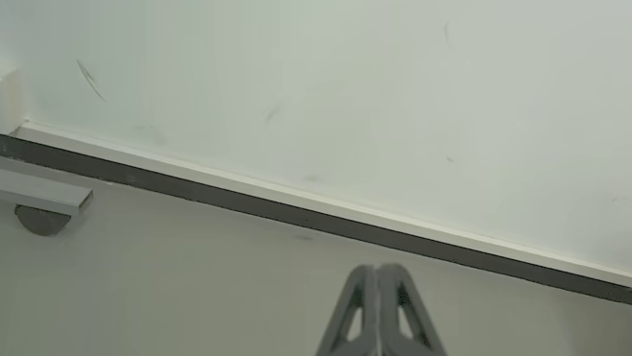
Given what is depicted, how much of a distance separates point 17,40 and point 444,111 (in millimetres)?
610

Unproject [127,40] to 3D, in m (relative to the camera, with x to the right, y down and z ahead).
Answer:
(-0.254, -0.185, 0.695)

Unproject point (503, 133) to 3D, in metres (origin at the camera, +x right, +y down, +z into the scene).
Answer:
(0.281, -0.067, 0.687)

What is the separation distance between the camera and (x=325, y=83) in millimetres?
686

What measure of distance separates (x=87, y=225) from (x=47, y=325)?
7.40 inches

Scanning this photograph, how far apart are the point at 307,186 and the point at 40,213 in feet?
1.25

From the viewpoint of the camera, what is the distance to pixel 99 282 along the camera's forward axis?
647 mm

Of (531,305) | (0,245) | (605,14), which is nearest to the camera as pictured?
(605,14)

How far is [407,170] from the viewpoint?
2.431ft

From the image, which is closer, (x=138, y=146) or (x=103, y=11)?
(x=103, y=11)

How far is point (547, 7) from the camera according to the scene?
23.27 inches

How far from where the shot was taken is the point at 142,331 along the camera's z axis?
0.60 m

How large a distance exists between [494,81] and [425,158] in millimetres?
151

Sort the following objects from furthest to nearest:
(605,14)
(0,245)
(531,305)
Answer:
1. (531,305)
2. (0,245)
3. (605,14)

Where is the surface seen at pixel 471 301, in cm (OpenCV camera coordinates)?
(26.4, 20.8, 75.2)

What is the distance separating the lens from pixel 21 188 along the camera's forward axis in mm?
660

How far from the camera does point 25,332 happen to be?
22.27 inches

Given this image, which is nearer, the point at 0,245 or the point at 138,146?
the point at 0,245

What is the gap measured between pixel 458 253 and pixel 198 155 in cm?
47.2

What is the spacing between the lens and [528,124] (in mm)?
673

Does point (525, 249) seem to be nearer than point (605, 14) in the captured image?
No

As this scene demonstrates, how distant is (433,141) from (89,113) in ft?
1.72

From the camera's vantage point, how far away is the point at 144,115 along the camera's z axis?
0.75 m
